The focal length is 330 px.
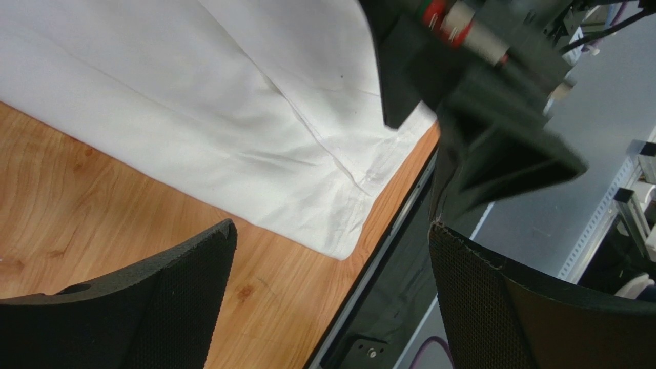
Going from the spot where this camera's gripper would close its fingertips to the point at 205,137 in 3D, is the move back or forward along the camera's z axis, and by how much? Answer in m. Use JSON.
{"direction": "forward", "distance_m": 0.092}

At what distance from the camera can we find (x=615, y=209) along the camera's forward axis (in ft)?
2.313

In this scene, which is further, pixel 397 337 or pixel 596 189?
pixel 596 189

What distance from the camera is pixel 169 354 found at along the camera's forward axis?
90 mm

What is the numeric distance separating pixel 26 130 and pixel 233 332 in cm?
22.1

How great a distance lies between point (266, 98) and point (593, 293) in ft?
0.757

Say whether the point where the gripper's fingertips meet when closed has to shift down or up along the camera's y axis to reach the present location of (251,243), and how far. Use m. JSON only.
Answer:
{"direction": "down", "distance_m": 0.029}

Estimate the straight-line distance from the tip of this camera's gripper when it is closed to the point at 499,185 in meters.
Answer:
0.088

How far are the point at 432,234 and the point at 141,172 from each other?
0.642ft

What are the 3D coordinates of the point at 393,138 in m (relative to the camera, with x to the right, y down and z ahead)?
(0.061, -0.049, 0.331)

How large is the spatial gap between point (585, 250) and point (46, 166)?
0.875m

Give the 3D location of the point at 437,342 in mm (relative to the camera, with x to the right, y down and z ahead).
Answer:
(156, 230, 491)

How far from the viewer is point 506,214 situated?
0.481m

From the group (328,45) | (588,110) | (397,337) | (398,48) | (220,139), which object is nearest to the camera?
(398,48)

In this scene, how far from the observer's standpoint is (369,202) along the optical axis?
13.50 inches

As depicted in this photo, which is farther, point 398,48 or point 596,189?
point 596,189

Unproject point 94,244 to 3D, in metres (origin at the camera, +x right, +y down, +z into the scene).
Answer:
(-0.163, 0.038, 0.225)

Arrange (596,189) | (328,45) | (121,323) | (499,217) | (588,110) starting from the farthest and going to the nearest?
(596,189) > (588,110) > (499,217) > (328,45) > (121,323)

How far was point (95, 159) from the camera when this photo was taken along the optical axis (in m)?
0.211

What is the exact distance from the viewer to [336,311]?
0.369 m

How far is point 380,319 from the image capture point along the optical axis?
408 millimetres

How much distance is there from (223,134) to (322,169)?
93 millimetres

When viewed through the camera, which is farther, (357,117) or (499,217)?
(499,217)

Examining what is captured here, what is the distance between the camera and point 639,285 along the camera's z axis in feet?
2.918

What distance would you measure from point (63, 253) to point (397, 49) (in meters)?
0.254

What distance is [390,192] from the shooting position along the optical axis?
355 mm

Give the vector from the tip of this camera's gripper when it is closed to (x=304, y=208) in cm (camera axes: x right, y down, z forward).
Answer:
(-2.5, 0.0, 15.5)
